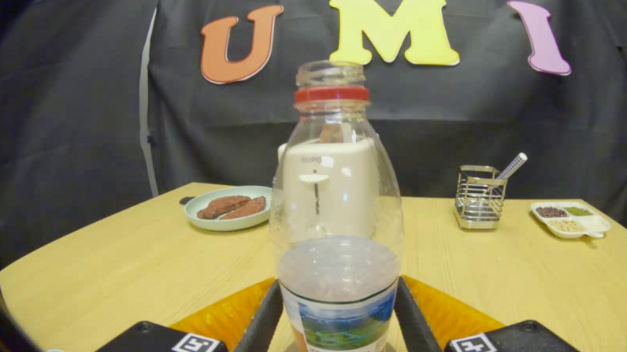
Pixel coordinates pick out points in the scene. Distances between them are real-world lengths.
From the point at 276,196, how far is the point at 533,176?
716mm

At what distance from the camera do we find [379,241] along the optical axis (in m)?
0.10

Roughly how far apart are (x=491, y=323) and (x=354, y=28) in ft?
2.50

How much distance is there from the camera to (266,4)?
2.255 feet

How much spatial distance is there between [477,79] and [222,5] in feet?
3.11

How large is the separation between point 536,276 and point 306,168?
34.0cm

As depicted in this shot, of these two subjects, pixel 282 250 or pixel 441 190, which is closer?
pixel 282 250

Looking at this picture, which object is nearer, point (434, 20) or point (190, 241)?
point (190, 241)

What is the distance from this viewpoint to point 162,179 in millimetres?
957

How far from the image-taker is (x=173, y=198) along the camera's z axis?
2.134 feet

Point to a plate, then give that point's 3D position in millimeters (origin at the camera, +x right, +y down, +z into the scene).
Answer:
(229, 208), at (-178, 76, 522)

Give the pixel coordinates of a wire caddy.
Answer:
(480, 197)

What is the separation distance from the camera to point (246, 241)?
0.40 metres

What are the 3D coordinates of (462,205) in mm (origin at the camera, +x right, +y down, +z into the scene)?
(259, 57, 395)

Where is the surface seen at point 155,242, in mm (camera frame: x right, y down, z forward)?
(-304, 139, 411)

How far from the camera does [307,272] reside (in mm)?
102

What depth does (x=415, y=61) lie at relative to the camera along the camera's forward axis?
56.3 cm

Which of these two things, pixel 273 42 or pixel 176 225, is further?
pixel 273 42

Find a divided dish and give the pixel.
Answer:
(570, 218)

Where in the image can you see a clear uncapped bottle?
[336,222]

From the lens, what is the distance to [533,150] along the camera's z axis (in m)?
0.49

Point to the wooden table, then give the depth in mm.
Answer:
(141, 261), 345 mm
